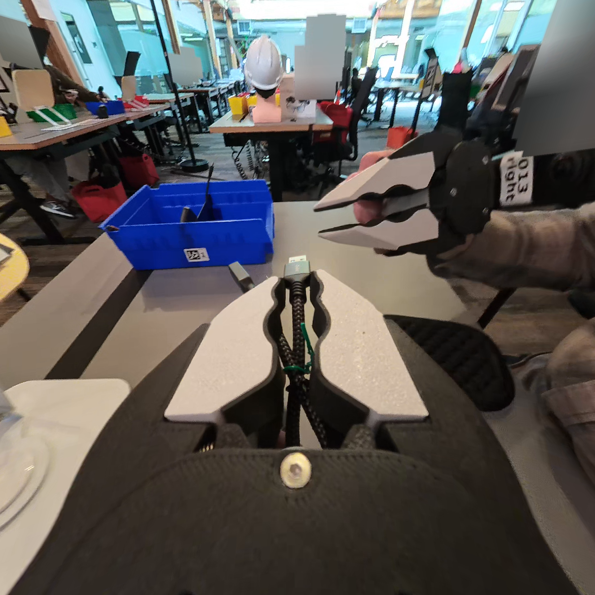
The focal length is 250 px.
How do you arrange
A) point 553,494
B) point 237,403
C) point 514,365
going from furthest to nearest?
point 514,365
point 553,494
point 237,403

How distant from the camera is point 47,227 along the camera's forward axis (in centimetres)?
196.2

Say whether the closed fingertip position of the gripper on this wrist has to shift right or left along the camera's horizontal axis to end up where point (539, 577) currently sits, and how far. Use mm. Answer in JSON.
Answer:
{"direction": "right", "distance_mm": 38}

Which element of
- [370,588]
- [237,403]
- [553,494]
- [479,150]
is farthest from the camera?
[553,494]

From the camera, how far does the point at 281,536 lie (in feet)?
0.14

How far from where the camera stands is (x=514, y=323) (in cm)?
135.2

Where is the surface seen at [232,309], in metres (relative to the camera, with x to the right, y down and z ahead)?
(-0.026, 0.005, 0.100)

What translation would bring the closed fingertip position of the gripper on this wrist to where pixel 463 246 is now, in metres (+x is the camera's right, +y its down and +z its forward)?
(0.189, -0.048, 0.143)

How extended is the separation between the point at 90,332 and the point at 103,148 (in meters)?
3.04

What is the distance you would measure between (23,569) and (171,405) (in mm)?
304

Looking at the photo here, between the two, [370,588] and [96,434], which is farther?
[96,434]

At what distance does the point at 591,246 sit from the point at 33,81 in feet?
9.75

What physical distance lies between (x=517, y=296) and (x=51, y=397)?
203.6 cm

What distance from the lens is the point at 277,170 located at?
1.73 metres

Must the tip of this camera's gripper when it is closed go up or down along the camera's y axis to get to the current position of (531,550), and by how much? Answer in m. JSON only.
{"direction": "down", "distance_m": 0.054}

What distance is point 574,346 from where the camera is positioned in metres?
0.28

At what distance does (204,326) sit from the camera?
92 mm

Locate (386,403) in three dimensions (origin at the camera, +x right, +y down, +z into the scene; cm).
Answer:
(2.3, 2.8, 6.5)

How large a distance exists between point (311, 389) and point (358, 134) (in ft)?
19.69

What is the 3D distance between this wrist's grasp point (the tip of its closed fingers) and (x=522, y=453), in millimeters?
311

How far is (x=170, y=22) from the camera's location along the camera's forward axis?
16.216 ft

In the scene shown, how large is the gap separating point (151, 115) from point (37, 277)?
2531 millimetres

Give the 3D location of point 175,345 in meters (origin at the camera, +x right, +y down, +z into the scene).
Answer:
(-0.179, 0.071, 0.368)

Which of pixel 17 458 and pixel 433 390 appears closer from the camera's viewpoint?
pixel 433 390

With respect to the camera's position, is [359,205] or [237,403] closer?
[237,403]

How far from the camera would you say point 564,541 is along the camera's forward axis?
0.690 feet

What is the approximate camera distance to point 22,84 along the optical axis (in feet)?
5.45
